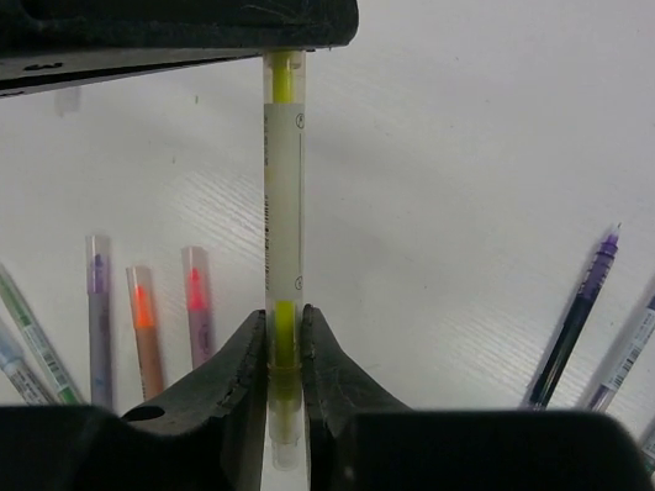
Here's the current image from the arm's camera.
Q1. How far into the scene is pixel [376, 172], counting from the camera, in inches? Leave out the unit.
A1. 11.7

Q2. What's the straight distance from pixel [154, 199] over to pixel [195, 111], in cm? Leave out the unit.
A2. 6.3

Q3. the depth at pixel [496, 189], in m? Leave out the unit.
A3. 0.287

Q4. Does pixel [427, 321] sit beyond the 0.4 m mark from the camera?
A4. no

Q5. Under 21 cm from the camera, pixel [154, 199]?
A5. no

